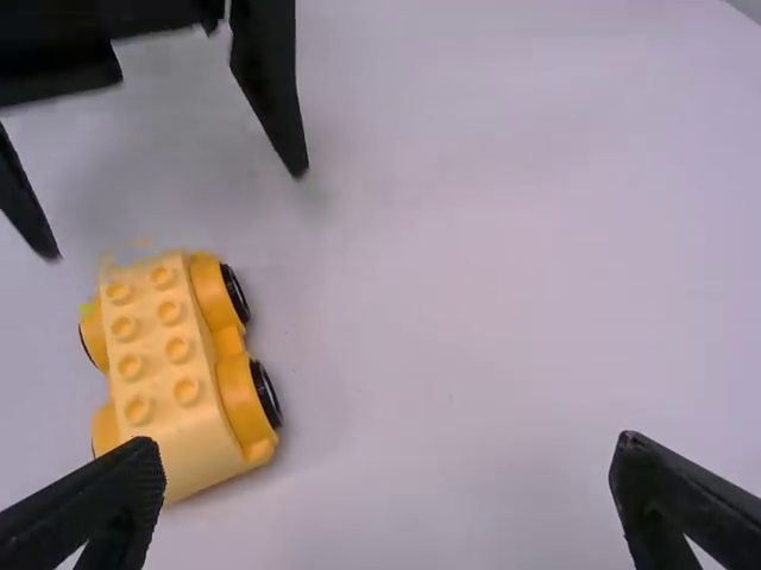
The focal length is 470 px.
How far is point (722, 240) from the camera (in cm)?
22.5
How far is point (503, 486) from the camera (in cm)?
17.3
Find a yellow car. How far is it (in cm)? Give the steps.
Position in the image: (162, 327)
Edge pixels: (155, 256), (197, 491)
Apparent size = √((197 − 155)² + (491 − 256)²) = 239 px
Actual size ≈ 8.7 cm
Distance from the camera = focal length × actual size ÷ apparent size = 470 × 8.7 ÷ 239 = 17.1 cm
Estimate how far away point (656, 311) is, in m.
0.207
